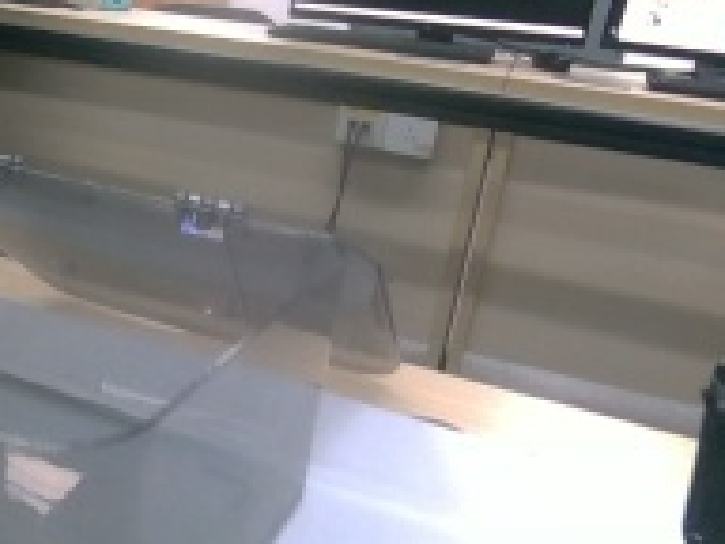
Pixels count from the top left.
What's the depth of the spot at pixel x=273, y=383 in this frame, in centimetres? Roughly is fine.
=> 23 centimetres
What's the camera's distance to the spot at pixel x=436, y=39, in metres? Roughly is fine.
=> 1.76 metres
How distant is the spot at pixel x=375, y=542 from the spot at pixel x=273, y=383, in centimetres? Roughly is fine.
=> 10 centimetres
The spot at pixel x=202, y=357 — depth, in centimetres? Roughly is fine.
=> 34 centimetres
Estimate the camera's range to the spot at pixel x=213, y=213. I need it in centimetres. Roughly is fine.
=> 31 centimetres
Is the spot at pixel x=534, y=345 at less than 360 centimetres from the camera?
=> yes
